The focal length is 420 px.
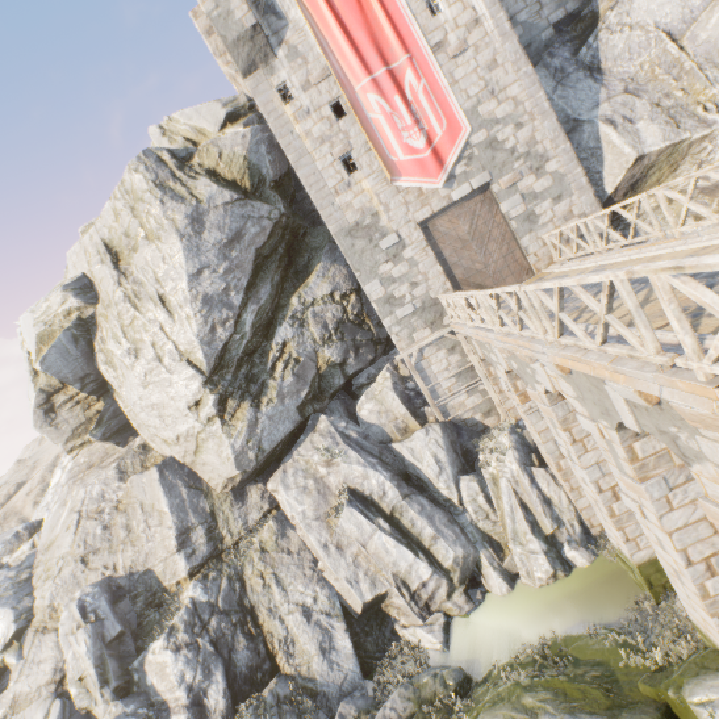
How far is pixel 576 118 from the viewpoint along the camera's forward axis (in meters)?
16.9

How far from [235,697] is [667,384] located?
16.3 metres

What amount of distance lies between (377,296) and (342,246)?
2.37 metres

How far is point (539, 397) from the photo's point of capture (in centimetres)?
1081

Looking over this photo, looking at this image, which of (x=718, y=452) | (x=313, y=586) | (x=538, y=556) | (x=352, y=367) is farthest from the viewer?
(x=352, y=367)

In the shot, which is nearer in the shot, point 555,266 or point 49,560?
point 555,266

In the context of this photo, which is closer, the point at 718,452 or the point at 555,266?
the point at 718,452

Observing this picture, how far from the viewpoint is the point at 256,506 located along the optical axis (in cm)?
1750

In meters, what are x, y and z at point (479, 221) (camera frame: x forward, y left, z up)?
(16.45, -4.53, 5.24)

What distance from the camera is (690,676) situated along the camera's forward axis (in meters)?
8.19

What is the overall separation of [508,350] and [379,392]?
821cm

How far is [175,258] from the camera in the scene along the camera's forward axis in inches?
657

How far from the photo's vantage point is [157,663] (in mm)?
14379

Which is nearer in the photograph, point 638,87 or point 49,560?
point 638,87

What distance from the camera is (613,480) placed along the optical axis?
34.9 feet

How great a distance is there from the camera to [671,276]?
145 inches

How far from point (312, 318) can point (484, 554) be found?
11133mm

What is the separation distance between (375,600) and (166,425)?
1126cm

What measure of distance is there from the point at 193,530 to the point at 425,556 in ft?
31.2

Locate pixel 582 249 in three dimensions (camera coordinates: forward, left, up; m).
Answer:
(16.30, -8.37, 4.12)

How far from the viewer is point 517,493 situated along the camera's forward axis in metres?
14.8

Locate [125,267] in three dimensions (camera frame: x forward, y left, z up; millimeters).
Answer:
(18550, 10478, 4081)

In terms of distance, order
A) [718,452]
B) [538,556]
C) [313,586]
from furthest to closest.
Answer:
[313,586] > [538,556] > [718,452]
